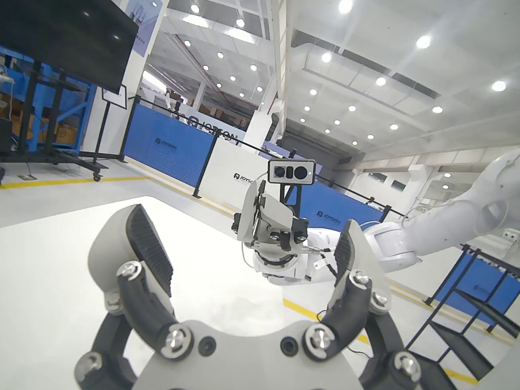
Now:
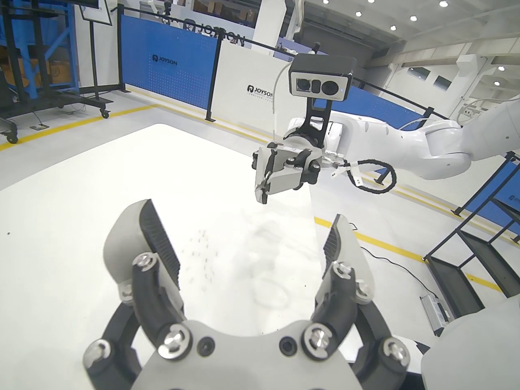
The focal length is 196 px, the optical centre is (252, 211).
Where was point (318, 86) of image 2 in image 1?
moved
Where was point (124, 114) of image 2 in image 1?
[116, 181]
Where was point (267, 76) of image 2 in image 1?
[251, 169]
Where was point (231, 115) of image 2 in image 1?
[217, 195]
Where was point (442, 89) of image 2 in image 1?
[398, 190]
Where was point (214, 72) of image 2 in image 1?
[207, 159]
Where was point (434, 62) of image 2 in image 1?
[389, 169]
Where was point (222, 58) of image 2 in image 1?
[216, 150]
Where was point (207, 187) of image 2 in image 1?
[179, 262]
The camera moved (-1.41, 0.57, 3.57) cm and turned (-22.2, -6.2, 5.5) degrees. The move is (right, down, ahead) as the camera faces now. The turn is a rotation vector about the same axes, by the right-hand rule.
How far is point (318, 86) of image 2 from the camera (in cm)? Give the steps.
Same point in image 1: it moved, so can't triangulate
Estimated depth ≈ 22.2 cm
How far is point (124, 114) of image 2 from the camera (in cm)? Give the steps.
Same point in image 1: (116, 181)
Lens distortion: small
With the camera's turn undone = (116, 181) rotated by (22.2, 6.2, -5.5) degrees = (125, 113)
Shift in x = 125 - 124 = 1 px, too small to triangulate
Estimated depth ≈ 239.3 cm
